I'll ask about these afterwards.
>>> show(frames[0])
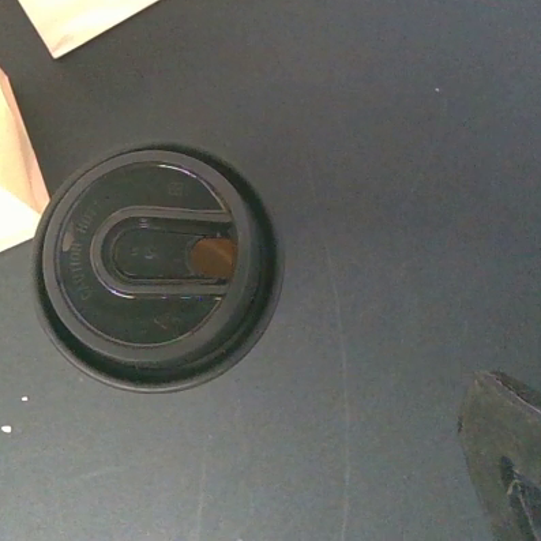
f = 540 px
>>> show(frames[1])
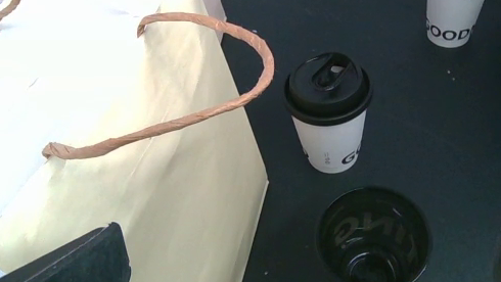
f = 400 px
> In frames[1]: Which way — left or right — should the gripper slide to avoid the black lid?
Left
